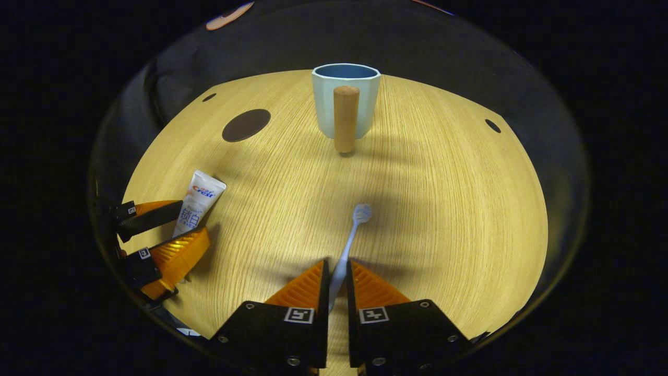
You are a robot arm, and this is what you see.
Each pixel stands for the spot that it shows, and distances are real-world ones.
- straight-line distance the spot at pixel <342, 280> to the spot at pixel <266, 109>: 313 mm
- straight-line distance the spot at pixel <359, 286> to the spot at pixel <378, 258>: 48 mm
- straight-line distance the spot at pixel <395, 273> to the spot at pixel <426, 277>: 35 mm
- the spot at pixel <306, 238> z-depth: 149 mm
- the spot at pixel <342, 280> compared to the spot at pixel <266, 109>, nearer: the spot at pixel <342, 280>
- the spot at pixel <359, 286> z distance from camera: 97 mm
- lens-to-spot at pixel <395, 273> distance: 132 mm
- the spot at pixel <378, 258> camera distance: 140 mm
